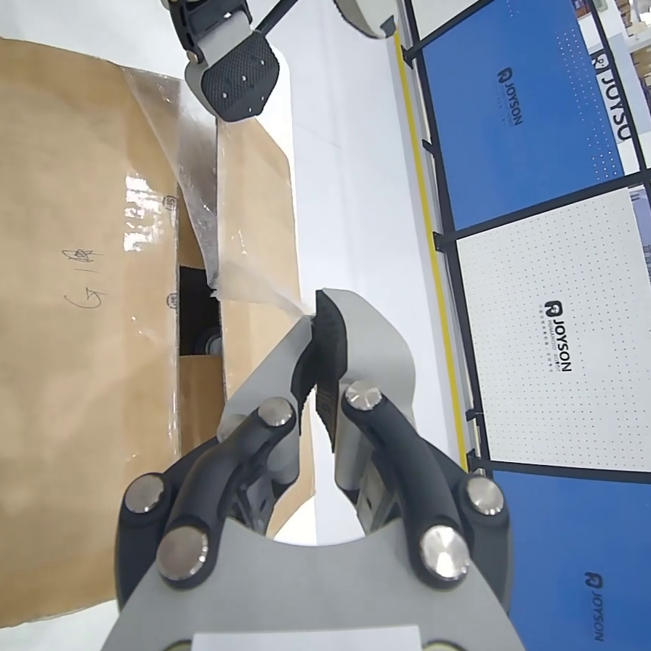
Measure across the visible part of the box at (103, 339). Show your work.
True span ≈ 30.6 cm
Endpoints: (76, 610), (130, 71)
Span in the image = √((130 - 76)² + (610 - 71)²) = 542 px
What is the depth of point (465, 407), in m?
2.26
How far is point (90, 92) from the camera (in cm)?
20.6
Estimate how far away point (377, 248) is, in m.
1.85
